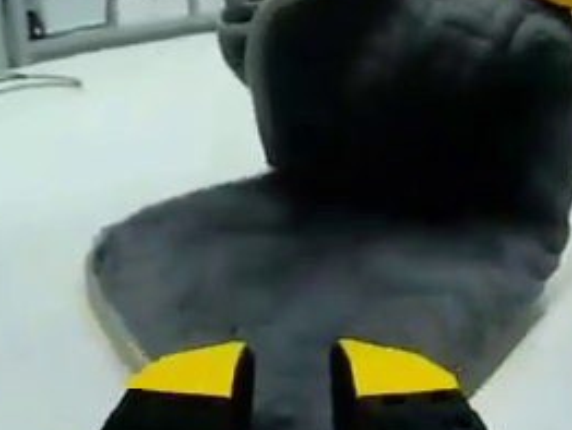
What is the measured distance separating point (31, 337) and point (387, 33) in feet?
0.760

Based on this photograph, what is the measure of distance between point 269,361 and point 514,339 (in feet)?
0.356

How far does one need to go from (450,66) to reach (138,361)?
0.199m

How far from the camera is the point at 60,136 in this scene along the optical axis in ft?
1.502

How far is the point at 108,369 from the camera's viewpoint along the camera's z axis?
18.1cm

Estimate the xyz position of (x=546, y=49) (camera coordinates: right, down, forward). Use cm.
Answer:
(12.7, -7.6, 18.8)

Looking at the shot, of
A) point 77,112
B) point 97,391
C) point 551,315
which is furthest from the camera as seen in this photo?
point 77,112

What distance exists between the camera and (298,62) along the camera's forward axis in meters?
0.235

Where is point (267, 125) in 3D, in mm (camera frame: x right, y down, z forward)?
(-11, -52, 267)

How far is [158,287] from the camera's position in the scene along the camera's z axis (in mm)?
211

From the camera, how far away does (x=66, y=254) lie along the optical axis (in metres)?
0.260

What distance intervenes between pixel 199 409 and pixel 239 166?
0.969 ft

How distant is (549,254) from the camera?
20.9cm

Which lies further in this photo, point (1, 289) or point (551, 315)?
point (1, 289)

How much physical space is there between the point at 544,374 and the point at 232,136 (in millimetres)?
346

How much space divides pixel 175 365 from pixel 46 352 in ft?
0.399

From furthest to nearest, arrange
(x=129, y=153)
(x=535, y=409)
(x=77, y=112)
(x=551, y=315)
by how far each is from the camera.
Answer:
(x=77, y=112), (x=129, y=153), (x=551, y=315), (x=535, y=409)

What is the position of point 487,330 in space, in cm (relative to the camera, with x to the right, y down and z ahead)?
(8.0, 4.9, 17.0)

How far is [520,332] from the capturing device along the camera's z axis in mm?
188

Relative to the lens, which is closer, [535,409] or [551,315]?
[535,409]

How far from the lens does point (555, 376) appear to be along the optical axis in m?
0.161

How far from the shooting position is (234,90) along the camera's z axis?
605 mm

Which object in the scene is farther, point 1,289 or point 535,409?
point 1,289
